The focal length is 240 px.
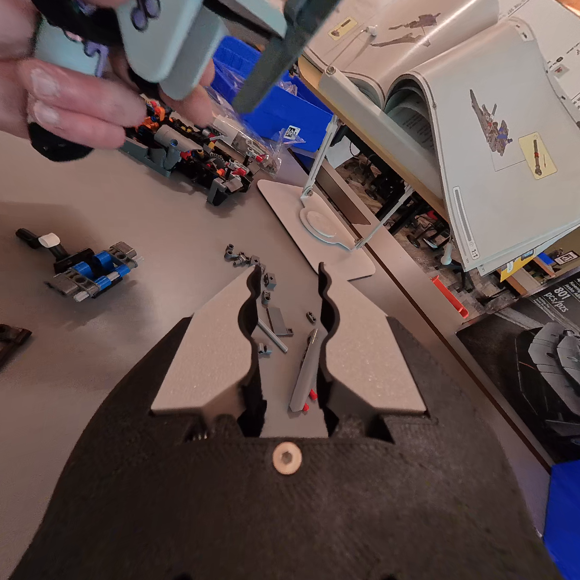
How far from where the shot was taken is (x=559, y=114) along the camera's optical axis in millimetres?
280

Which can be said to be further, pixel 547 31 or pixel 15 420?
pixel 547 31

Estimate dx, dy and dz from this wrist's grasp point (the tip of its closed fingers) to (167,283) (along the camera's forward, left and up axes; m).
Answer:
(0.064, 0.109, -0.009)

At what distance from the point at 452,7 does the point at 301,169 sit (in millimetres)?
327

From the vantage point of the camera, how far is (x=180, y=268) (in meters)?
0.232

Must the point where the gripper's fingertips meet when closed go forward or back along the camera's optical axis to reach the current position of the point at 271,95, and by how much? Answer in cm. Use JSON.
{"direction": "forward", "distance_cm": 32.1}

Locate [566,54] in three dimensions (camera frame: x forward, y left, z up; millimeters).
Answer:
(298, -339, 289)

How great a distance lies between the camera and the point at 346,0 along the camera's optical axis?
0.322m

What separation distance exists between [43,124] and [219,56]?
1.987 ft

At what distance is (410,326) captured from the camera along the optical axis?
0.396m

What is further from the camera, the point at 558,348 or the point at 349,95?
the point at 558,348

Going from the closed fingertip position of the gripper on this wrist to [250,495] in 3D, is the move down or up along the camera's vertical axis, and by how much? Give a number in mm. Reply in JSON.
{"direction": "down", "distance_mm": 52}

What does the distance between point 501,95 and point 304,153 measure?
0.459 m

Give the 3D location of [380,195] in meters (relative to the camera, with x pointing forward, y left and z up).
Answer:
(3.937, -1.464, 1.532)

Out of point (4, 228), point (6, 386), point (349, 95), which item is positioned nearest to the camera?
point (6, 386)

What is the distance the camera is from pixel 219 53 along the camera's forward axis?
1.788 ft

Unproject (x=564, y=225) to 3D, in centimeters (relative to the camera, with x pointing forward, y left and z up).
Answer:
(26.9, -30.2, 7.1)

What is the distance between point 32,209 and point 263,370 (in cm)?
22.6

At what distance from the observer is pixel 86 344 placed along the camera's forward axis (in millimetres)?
159

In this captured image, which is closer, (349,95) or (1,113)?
(1,113)

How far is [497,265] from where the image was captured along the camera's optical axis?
0.865 feet

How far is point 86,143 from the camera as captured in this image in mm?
150

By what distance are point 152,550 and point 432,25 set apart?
0.473 m

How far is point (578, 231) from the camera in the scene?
4016mm

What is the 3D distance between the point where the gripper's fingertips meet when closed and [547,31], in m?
0.471

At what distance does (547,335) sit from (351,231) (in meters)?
0.353

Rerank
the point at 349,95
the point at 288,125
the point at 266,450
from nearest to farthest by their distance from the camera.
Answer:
1. the point at 266,450
2. the point at 349,95
3. the point at 288,125
